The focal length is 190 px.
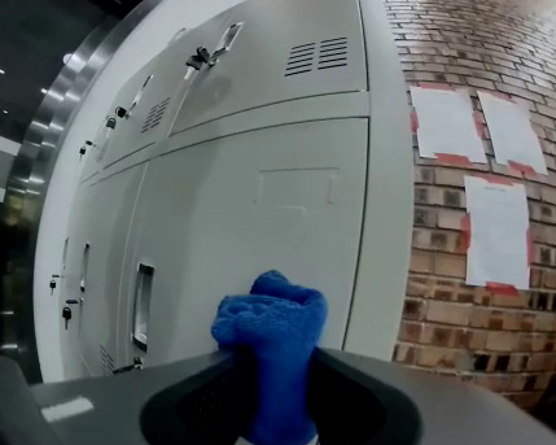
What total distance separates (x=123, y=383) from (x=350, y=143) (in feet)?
0.580

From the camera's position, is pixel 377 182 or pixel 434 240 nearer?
pixel 377 182

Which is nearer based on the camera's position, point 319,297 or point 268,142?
point 319,297

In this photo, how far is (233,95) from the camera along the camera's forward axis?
21.3cm

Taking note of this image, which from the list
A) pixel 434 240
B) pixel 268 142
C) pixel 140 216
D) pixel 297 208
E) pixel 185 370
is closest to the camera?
pixel 185 370

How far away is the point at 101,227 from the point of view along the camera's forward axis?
30.0 centimetres

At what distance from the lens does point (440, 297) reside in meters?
0.377

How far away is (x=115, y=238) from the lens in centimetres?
25.7

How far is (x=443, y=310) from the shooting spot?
364 mm

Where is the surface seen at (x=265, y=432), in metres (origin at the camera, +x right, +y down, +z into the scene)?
(-0.007, 0.109, 0.068)

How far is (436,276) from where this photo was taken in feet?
1.297

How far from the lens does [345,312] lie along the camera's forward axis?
0.351 ft

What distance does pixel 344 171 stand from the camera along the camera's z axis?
0.434 ft

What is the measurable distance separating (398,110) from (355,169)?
0.200 feet

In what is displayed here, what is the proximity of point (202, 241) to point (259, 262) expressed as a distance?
64 millimetres

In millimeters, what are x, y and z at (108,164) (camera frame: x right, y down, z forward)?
(-389, -148, 370)

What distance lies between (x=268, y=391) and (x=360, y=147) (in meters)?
0.161

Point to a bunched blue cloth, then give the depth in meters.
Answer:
(275, 341), 0.081 meters
